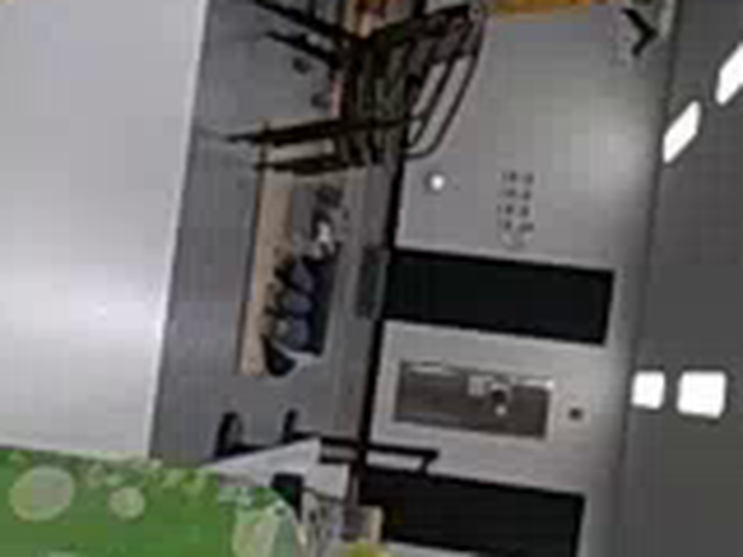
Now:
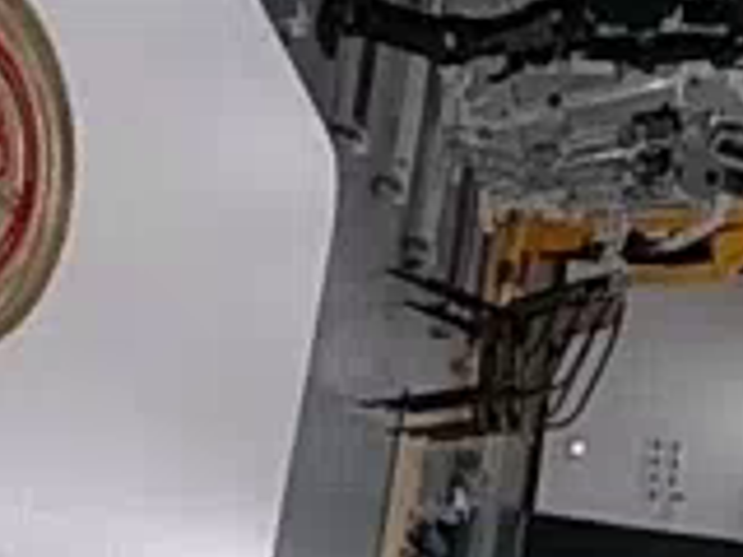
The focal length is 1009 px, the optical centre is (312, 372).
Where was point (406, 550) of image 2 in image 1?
[274, 285]
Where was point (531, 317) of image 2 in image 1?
[392, 48]
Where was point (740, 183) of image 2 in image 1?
out of view
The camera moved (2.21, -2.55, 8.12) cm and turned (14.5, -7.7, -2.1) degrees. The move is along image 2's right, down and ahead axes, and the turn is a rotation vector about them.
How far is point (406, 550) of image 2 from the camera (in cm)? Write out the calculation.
Same point in image 1: (274, 285)
Lens distortion: small
Corrected for the turn = (274, 285) rotated by (-14.5, 7.7, 2.1) degrees = (409, 544)
Shift in y = 544 − 550 = -6 px, too small to triangulate
Depth ≈ 480.7 cm
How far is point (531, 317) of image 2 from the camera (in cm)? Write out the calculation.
Same point in image 1: (392, 48)
Lens distortion: small
Corrected for the turn = (392, 48) rotated by (-14.5, 7.7, 2.1) degrees = (531, 316)
Shift in y = 316 − 317 = -1 px, too small to triangulate
Depth ≈ 391.4 cm
